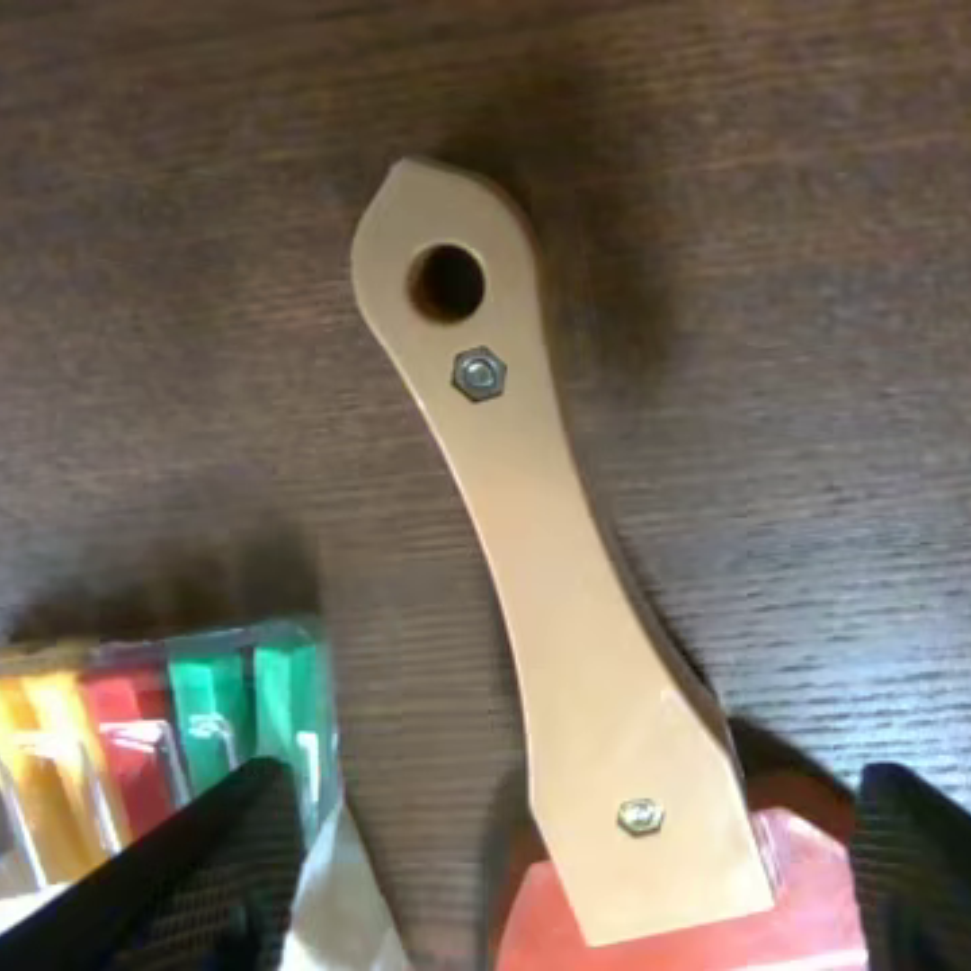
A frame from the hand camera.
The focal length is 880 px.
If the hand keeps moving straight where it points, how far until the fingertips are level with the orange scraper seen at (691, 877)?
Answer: about 3.2 centimeters
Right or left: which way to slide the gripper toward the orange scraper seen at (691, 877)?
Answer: right
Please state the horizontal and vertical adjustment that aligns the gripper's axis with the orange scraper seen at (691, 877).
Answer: right 2.1 centimeters / down 4.8 centimeters
